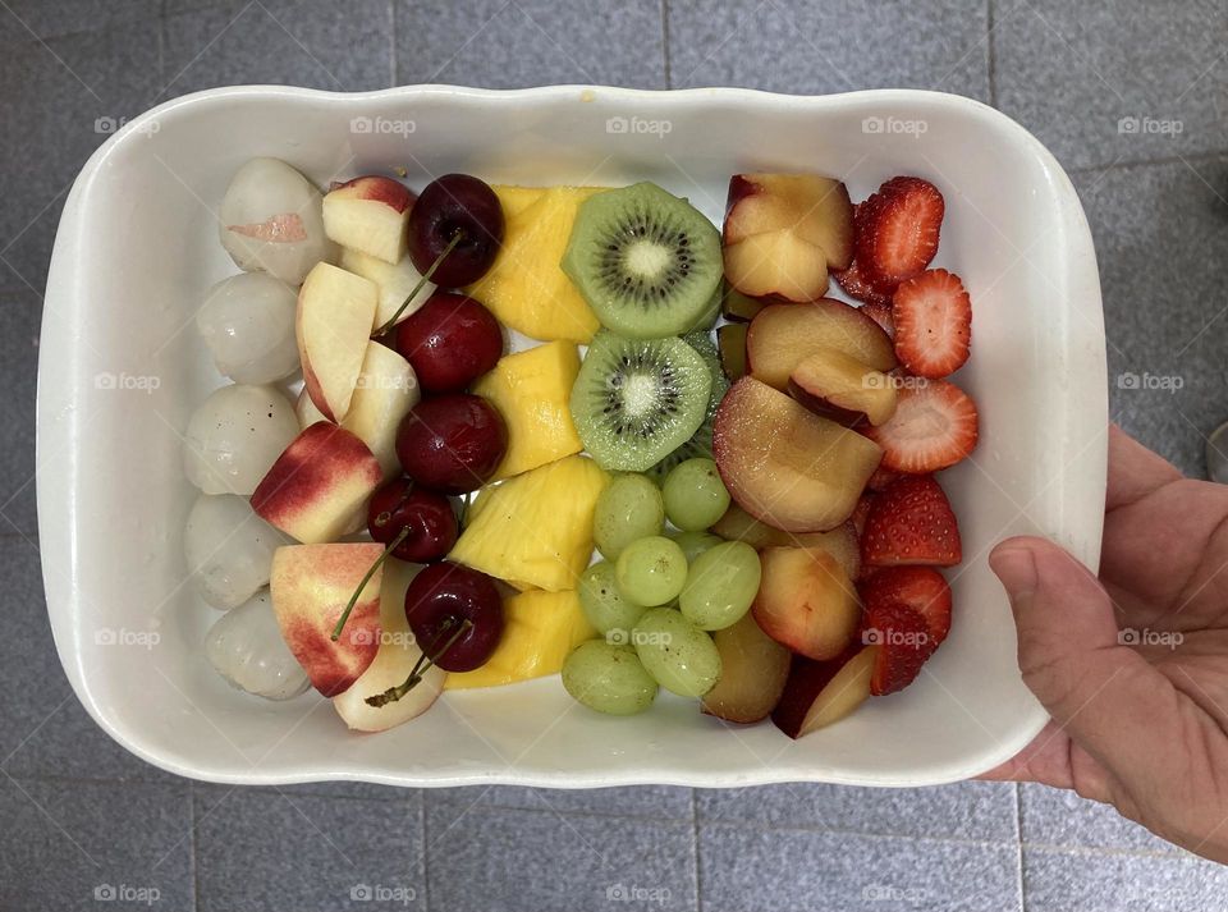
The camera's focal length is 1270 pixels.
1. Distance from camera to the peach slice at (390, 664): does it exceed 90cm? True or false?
False
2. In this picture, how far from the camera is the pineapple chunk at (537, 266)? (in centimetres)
35.9cm
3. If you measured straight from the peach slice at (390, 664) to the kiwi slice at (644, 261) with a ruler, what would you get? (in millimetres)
134mm
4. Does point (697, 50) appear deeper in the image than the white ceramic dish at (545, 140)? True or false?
True
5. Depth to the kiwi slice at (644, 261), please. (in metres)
0.354m
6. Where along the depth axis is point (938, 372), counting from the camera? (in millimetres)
350mm
